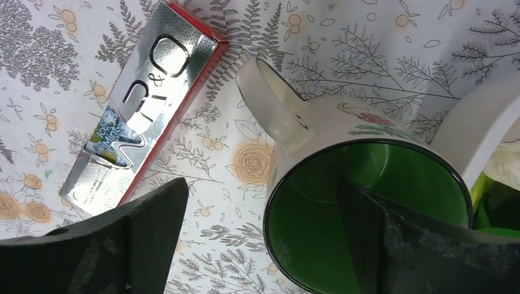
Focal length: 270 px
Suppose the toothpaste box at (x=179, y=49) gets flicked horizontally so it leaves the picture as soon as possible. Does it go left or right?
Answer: left
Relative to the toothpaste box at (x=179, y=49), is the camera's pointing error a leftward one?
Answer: no
